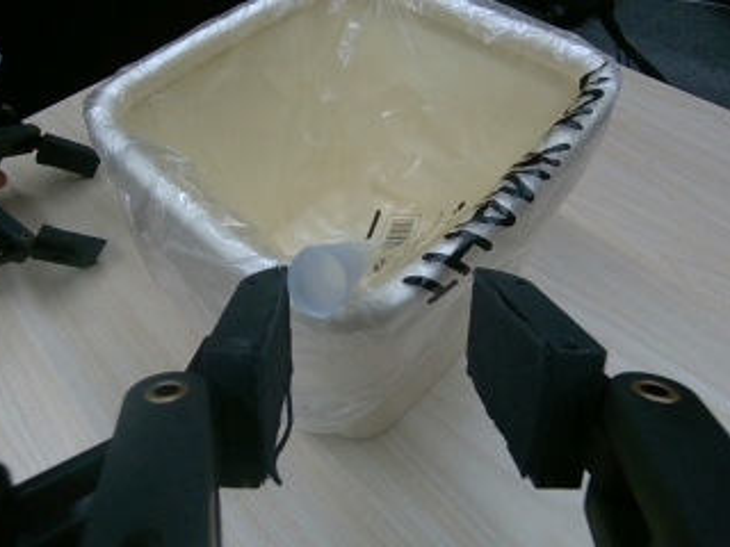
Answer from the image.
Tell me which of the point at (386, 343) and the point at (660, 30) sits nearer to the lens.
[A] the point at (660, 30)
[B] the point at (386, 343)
B
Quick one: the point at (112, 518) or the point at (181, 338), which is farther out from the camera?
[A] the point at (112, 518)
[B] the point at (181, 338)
B
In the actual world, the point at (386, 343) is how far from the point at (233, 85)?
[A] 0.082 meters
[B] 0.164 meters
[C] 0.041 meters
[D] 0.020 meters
B
